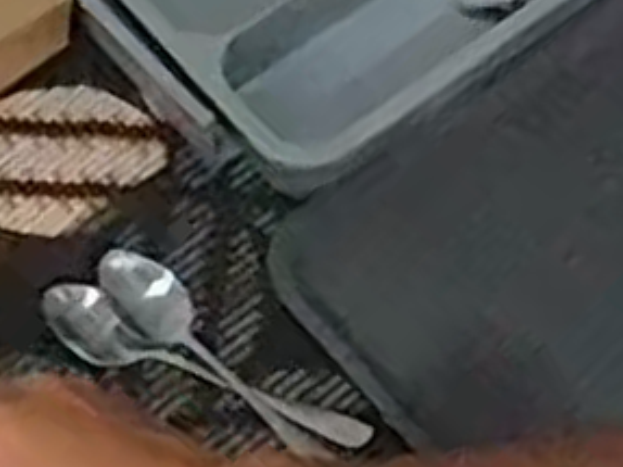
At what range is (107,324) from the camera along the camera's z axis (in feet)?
2.269

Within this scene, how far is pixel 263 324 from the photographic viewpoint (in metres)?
0.695

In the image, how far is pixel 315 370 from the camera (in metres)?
0.686

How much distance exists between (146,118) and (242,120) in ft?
0.252

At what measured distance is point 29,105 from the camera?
76.7cm

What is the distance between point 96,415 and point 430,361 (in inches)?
8.23

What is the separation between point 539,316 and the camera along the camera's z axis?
70.1cm

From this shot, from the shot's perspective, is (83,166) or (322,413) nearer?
(322,413)

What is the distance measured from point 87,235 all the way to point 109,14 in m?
0.113

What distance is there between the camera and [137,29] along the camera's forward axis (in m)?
0.744

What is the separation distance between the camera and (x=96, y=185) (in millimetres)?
740

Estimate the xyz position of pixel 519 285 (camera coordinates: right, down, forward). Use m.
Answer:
(0.104, 0.026, 0.706)

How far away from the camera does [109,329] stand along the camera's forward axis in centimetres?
69.2

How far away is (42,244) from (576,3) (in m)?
0.301

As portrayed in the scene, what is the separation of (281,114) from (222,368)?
0.139 meters

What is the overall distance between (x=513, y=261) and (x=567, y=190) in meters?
0.047

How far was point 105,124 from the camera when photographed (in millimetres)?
757

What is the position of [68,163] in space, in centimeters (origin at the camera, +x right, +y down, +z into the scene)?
(-12.5, -3.6, 74.7)

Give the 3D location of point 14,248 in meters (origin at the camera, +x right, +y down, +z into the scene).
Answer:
(-0.148, 0.008, 0.724)
